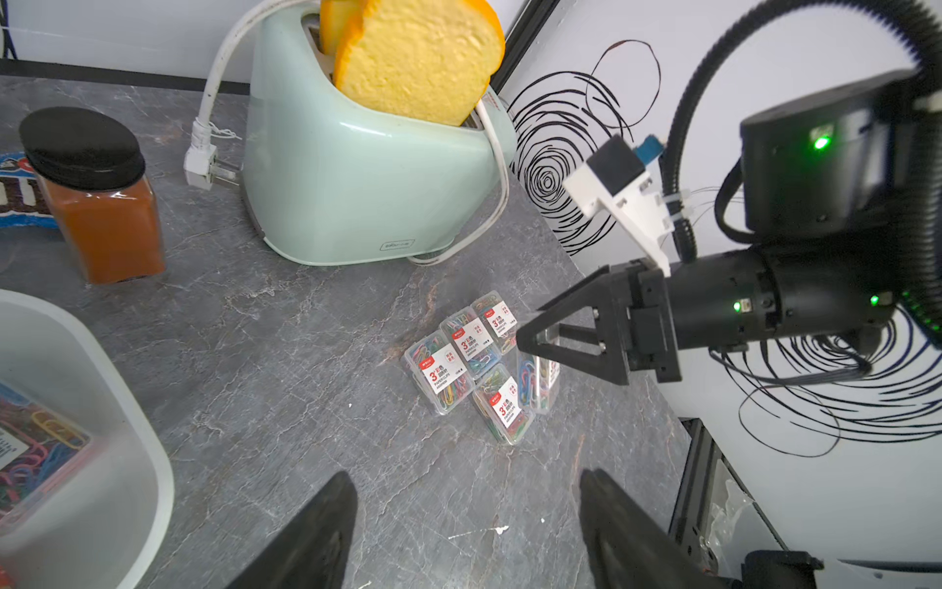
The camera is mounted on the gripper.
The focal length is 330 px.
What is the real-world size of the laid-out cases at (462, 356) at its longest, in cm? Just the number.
7.2

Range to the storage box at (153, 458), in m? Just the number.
0.163

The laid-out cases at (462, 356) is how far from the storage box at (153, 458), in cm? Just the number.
24.3

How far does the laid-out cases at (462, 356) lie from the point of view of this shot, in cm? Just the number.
35.3

